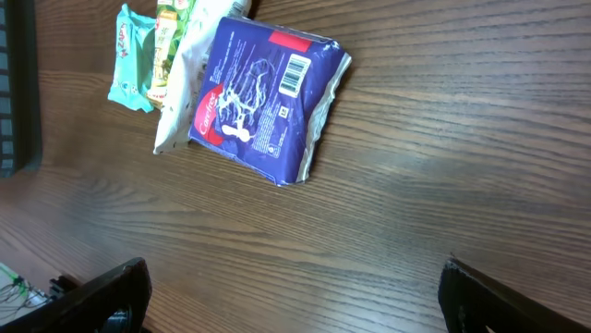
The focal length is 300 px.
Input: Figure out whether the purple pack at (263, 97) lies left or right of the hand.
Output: Left
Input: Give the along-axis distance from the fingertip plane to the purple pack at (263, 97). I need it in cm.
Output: 19 centimeters
